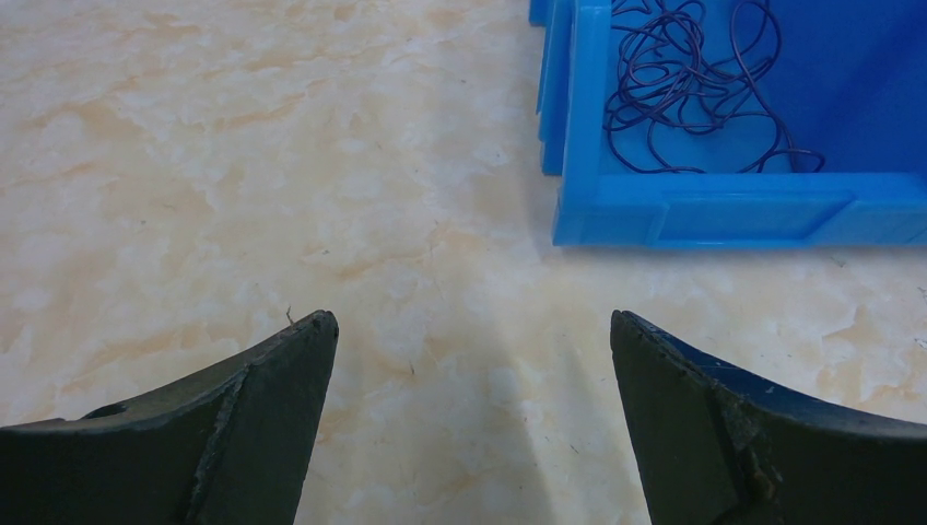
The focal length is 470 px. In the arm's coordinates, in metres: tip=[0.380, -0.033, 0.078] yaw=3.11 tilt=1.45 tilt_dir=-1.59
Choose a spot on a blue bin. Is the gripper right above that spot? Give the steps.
Blue bin: pixel (844, 84)
Spot straight below the gripper: (480, 388)
Offset right in the image ≈ 0.174 m
Offset up in the image ≈ 0.125 m
Image right, in the arm's axes = (cos(yaw), sin(yaw)) = (cos(3.11), sin(3.11)) = (-1.000, 0.032)
Image up, in the arm's axes = (-sin(yaw), cos(yaw)) = (-0.032, -1.000)
Move = offset right * image right + offset up * image up = 0.174 * (-1.000, 0.032) + 0.125 * (-0.032, -1.000) = (-0.178, -0.119) m
Goal = tip + move = (0.380, -0.033) + (-0.178, -0.119) = (0.202, -0.152) m
Distance to move = sqrt((-0.178)^2 + (-0.119)^2) = 0.214 m
Lined up (within 0.02 m)? 0.214 >= 0.02, so no
